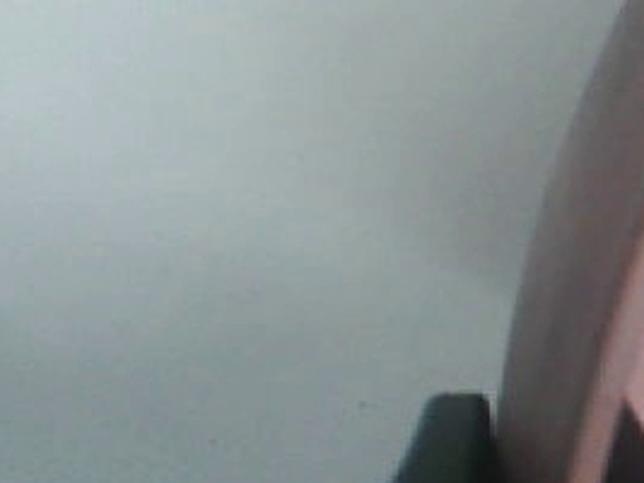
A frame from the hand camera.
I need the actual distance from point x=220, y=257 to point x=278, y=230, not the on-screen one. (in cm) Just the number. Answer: 1.1
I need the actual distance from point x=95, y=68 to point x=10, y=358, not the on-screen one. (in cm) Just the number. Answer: 4.8
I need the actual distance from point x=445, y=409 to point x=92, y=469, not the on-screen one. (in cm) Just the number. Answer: 11.8
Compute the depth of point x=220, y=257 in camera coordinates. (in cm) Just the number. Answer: 21.1
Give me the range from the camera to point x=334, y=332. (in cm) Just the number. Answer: 22.7
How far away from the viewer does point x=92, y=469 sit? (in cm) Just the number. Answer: 21.6
